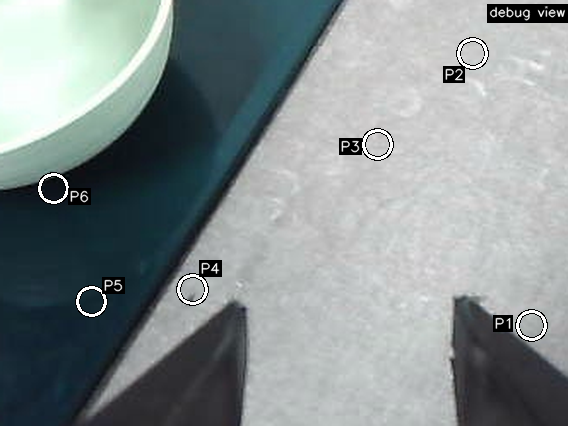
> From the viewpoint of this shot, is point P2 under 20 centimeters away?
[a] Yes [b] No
b
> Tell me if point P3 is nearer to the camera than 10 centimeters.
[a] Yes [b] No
b
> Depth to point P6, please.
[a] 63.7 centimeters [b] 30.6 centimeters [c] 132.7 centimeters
b
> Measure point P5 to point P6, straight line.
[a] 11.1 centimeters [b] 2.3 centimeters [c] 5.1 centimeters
c
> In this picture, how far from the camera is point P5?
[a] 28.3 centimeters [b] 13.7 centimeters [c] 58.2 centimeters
a
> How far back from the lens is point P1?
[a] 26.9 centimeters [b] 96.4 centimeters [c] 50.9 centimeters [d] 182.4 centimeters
a
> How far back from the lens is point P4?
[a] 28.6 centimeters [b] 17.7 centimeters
a
